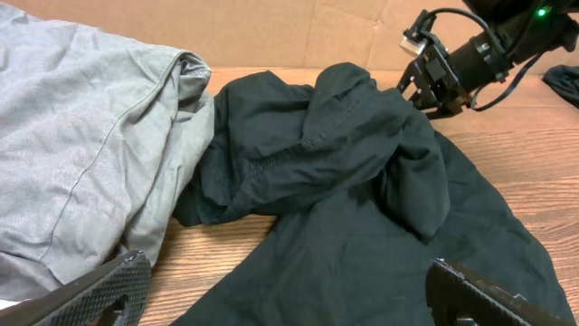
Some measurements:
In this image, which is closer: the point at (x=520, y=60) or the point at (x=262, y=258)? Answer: the point at (x=262, y=258)
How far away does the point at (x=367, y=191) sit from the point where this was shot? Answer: ~32.5 centimeters
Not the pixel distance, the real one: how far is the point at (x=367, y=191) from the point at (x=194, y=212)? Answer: ~18.3 centimeters
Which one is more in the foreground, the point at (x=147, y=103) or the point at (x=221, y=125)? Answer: the point at (x=147, y=103)
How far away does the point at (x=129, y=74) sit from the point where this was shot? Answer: ~23.0 centimeters
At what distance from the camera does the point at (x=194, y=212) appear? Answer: ~28.7 centimeters
